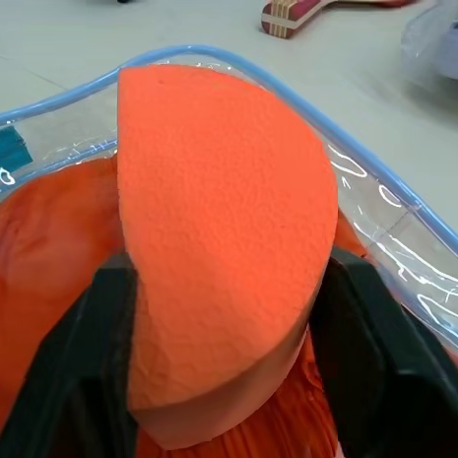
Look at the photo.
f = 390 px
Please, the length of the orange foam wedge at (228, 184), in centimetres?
9.1 cm

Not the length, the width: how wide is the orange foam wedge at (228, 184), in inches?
1.6 in

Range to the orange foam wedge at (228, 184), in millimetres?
86 mm

